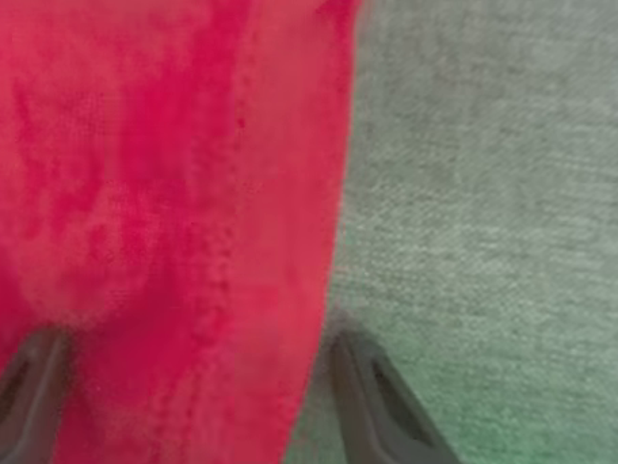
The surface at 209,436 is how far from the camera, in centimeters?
~9.5 centimeters.
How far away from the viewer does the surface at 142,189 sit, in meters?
~0.093 meters.
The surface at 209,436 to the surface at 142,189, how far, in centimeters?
~3.6 centimeters.
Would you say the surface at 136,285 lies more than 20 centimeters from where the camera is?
No.
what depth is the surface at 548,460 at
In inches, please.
~4.0 inches.
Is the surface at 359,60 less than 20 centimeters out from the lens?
Yes.
